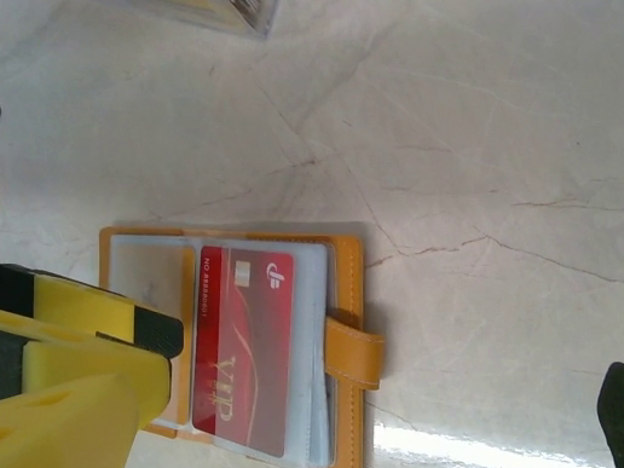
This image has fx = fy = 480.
Question: Left or right of the claw is the red VIP credit card at [246, 287]?
Answer: left

Question: Looking down the gripper's axis, how far ahead of the tips is the red VIP credit card at [246, 287]? I need it in centimeters. Leave out the unit.
Answer: 10.7

